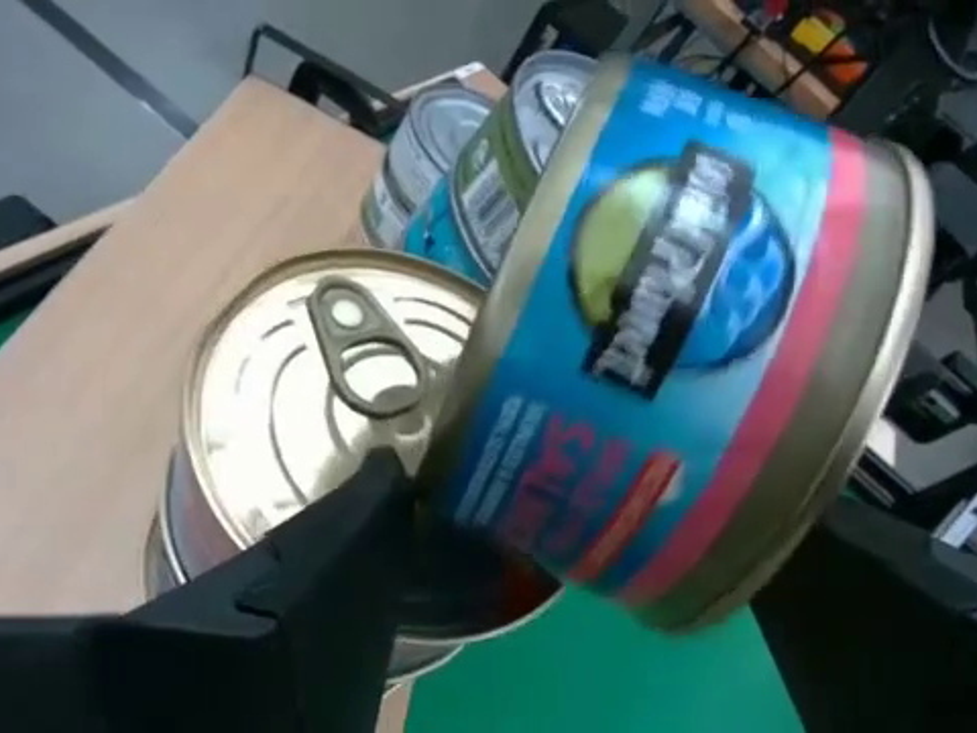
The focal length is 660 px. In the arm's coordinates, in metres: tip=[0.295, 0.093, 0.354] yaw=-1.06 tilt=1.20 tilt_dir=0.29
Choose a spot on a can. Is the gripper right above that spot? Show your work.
Can: at (693, 334)
Going straight down, the gripper lands at: (567, 487)
Gap right in the picture ≈ -0.008 m (measured parallel to the ground, though from here the point appears right of the landing spot)
Gap up in the picture ≈ -0.006 m (measured parallel to the ground, though from here the point appears above the landing spot)
Picture right, in the arm's axes = (cos(yaw), sin(yaw)) = (cos(-1.06), sin(-1.06)) = (0.489, -0.872)
Picture up, in the arm's axes = (-sin(yaw), cos(yaw)) = (0.872, 0.489)
Move = gap right · picture right + gap up · picture up = -0.008 · (0.489, -0.872) + (-0.006) · (0.872, 0.489) = (-0.009, 0.004) m
New position = tip + move = (0.295, 0.093) + (-0.009, 0.004) = (0.286, 0.097) m
Distance to move = √((-0.009)² + 0.004²) = 0.010 m
Lined up (within 0.02 m)? 0.010 < 0.02, so yes
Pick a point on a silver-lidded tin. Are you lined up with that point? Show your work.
Silver-lidded tin: at (448, 110)
Going straight down, the gripper lands at: (567, 487)
Gap right in the picture ≈ -0.012 m
Gap up in the picture ≈ 0.259 m
Picture right, in the arm's axes = (cos(yaw), sin(yaw)) = (cos(-1.06), sin(-1.06)) = (0.489, -0.872)
Picture up, in the arm's axes = (-sin(yaw), cos(yaw)) = (0.872, 0.489)
Move = gap right · picture right + gap up · picture up = -0.012 · (0.489, -0.872) + 0.259 · (0.872, 0.489) = (0.220, 0.137) m
New position = tip + move = (0.295, 0.093) + (0.220, 0.137) = (0.515, 0.230) m
Distance to move = √(0.220² + 0.137²) = 0.259 m
Lined up (within 0.02 m)? 0.259 ≥ 0.02, so no
